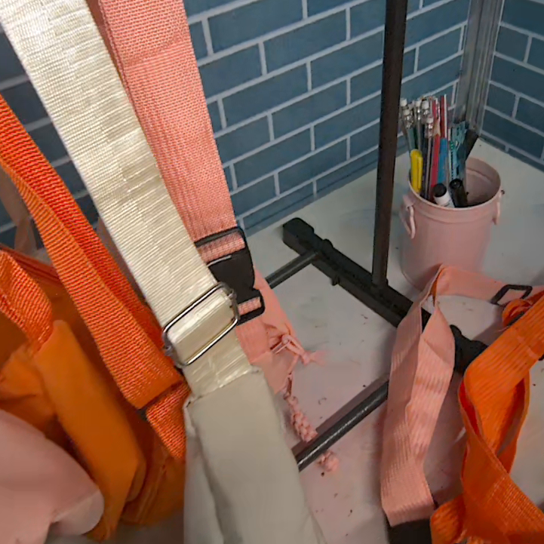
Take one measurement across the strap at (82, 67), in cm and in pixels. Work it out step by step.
Actual size ≈ 2.9 cm
Opposite edges: (38, 91), (108, 55)
Size in pixels = √((108 − 38)² + (91 − 55)²) = 79 px
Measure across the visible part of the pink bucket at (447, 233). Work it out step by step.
Actual size ≈ 9.7 cm
Opposite edges: (405, 236), (500, 206)
Size in pixels = √((500 − 405)² + (236 − 206)²) = 100 px
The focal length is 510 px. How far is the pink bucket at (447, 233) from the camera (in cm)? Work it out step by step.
Distance from the camera = focal length × actual size ÷ size in pixels = 510 × 9.7 ÷ 100 = 49.5 cm
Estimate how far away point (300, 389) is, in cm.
50.0
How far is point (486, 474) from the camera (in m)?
0.361
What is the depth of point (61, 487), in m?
0.242
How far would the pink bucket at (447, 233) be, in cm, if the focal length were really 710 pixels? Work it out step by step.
Distance from the camera = focal length × actual size ÷ size in pixels = 710 × 9.7 ÷ 100 = 68.9 cm
